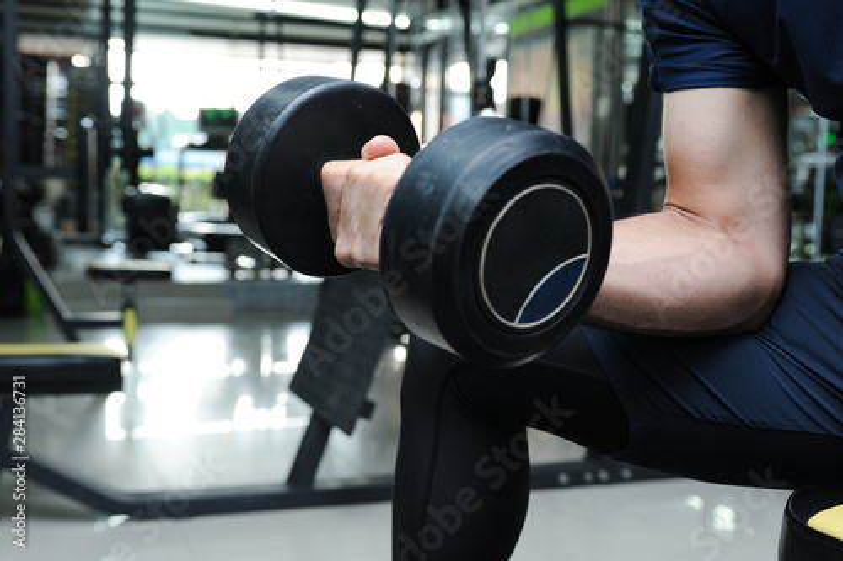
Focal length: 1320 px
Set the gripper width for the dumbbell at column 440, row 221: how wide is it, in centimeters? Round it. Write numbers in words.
Fifteen centimetres
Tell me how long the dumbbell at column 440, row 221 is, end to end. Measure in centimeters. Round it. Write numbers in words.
Twenty-eight centimetres
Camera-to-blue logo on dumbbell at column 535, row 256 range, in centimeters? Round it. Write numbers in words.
Ninety-five centimetres
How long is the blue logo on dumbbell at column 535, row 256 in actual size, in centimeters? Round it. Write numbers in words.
Eleven centimetres
